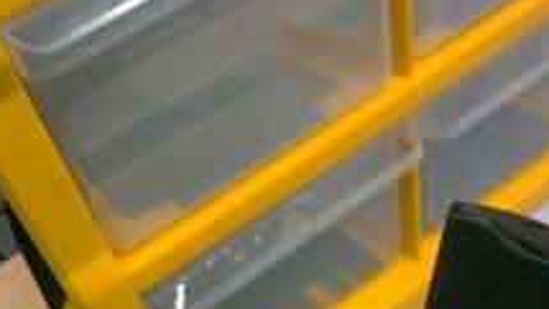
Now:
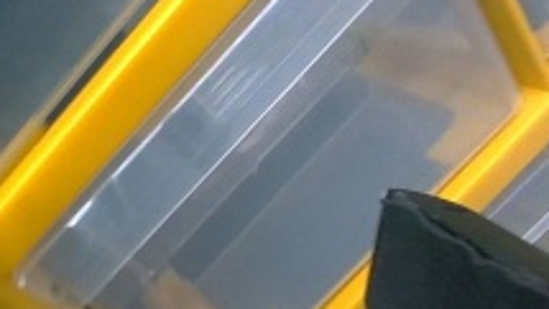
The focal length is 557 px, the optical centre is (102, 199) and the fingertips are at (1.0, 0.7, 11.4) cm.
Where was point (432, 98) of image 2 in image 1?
[325, 71]
